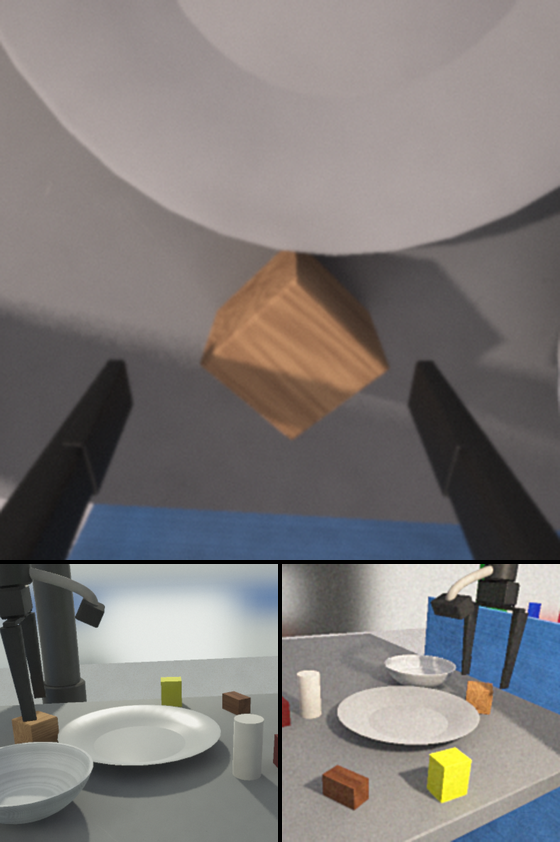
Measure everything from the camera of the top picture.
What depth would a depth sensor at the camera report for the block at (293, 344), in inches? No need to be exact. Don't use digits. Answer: six inches
